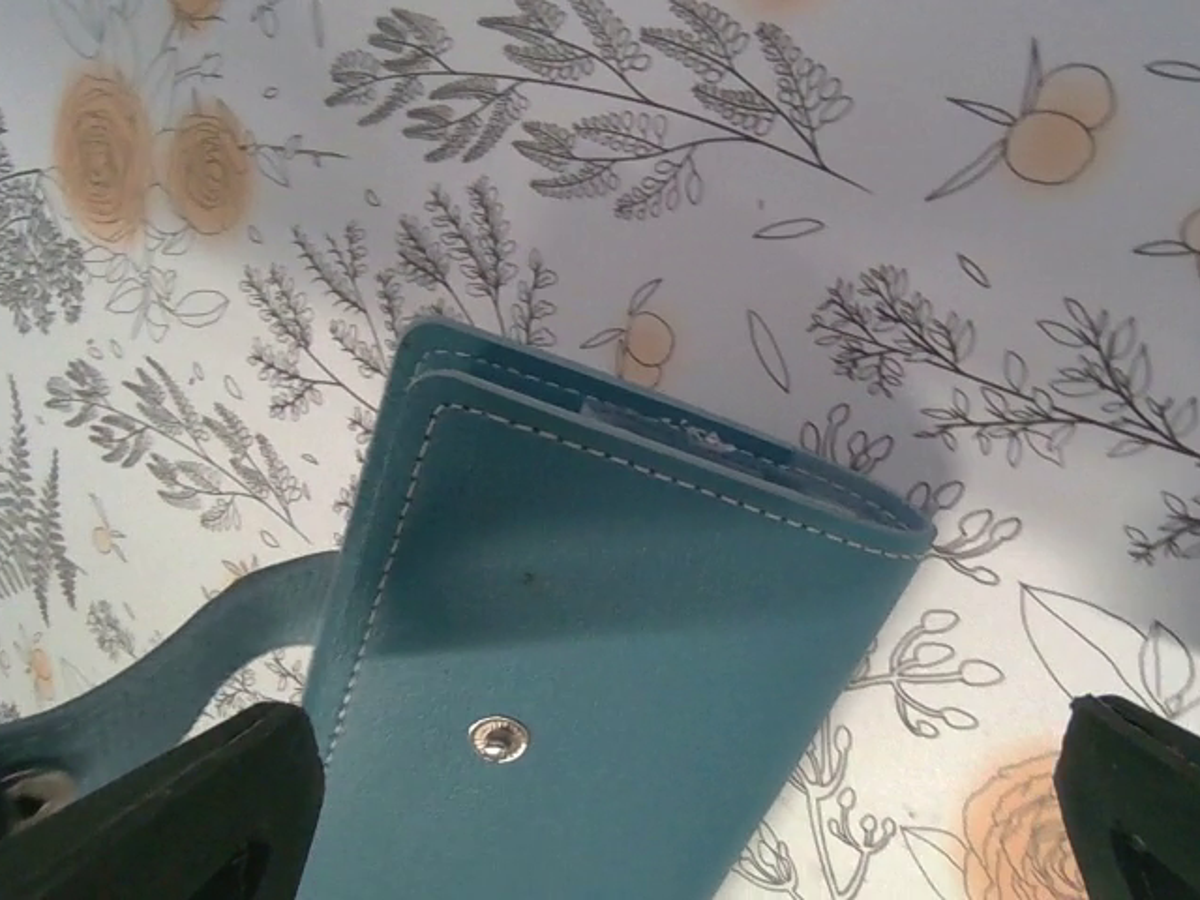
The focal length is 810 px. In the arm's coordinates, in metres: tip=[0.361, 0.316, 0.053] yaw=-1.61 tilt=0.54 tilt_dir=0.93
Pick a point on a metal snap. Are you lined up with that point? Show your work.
Metal snap: pixel (497, 735)
Going straight down, the gripper lands at: (764, 676)
Offset right in the picture: about -0.036 m
Offset up in the picture: about -0.009 m
Picture right, in the arm's axes = (cos(yaw), sin(yaw)) = (cos(-1.61), sin(-1.61)) = (-0.039, -0.999)
Picture up, in the arm's axes = (-sin(yaw), cos(yaw)) = (0.999, -0.039)
Move = offset right * picture right + offset up * picture up = -0.036 * (-0.039, -0.999) + (-0.009) * (0.999, -0.039) = (-0.008, 0.036) m
Goal = tip + move = (0.361, 0.316) + (-0.008, 0.036) = (0.353, 0.352) m
Distance to move = sqrt((-0.008)^2 + 0.036^2) = 0.037 m
Lined up (within 0.02 m)? 0.037 >= 0.02, so no
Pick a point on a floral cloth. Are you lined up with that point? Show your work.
Floral cloth: pixel (895, 224)
Going straight down, the gripper lands at: (764, 676)
Offset right in the picture: about 0.012 m
Offset up in the picture: about 0.064 m
Picture right, in the arm's axes = (cos(yaw), sin(yaw)) = (cos(-1.61), sin(-1.61)) = (-0.039, -0.999)
Picture up, in the arm's axes = (-sin(yaw), cos(yaw)) = (0.999, -0.039)
Move = offset right * picture right + offset up * picture up = 0.012 * (-0.039, -0.999) + 0.064 * (0.999, -0.039) = (0.063, -0.014) m
Goal = tip + move = (0.361, 0.316) + (0.063, -0.014) = (0.424, 0.302) m
Distance to move = sqrt(0.063^2 + (-0.014)^2) = 0.065 m
Lined up (within 0.02 m)? 0.065 >= 0.02, so no
